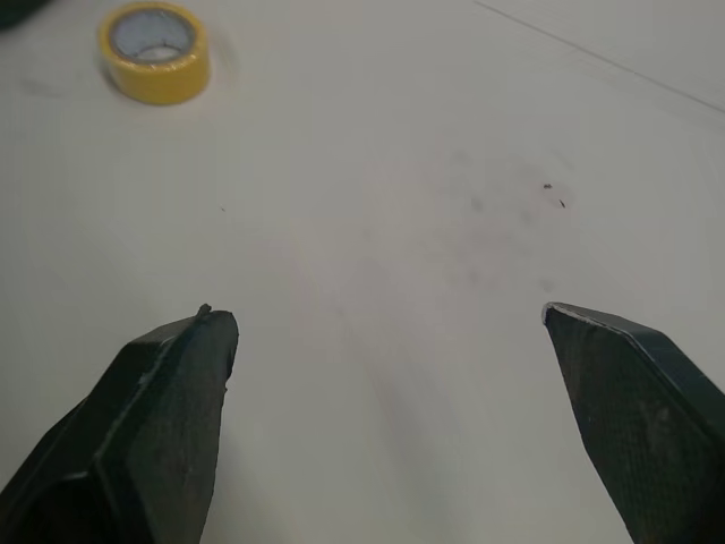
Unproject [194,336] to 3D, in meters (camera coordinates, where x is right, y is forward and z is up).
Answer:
(-0.029, 0.078, -0.011)

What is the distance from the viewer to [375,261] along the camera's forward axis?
6.88 inches

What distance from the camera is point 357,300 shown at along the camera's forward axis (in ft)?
0.545

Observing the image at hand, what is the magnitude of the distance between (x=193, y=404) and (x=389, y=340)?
3.72 inches

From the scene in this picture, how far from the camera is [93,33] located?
0.202 m

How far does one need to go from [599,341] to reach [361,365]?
90 mm

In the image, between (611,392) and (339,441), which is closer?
(611,392)

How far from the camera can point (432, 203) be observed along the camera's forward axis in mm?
190

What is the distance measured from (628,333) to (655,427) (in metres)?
0.015

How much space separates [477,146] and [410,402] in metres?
0.122

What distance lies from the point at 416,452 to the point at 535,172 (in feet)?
0.449

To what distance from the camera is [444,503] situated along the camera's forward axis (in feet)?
0.424

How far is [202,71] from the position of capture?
0.197 meters

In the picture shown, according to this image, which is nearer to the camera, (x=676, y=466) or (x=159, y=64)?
(x=676, y=466)

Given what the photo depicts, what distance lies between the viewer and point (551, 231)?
0.632 feet

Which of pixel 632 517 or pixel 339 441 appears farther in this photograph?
pixel 339 441

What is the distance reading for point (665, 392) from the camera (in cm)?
6.2

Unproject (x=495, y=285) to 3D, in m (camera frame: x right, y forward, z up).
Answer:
(0.053, 0.177, -0.005)

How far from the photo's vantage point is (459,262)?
0.180 meters

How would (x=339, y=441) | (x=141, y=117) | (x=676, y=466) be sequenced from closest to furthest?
1. (x=676, y=466)
2. (x=339, y=441)
3. (x=141, y=117)

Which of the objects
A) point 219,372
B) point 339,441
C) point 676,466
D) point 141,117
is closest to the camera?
point 676,466

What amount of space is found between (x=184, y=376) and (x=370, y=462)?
86mm

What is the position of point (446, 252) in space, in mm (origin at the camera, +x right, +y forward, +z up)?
(35, 181, 8)
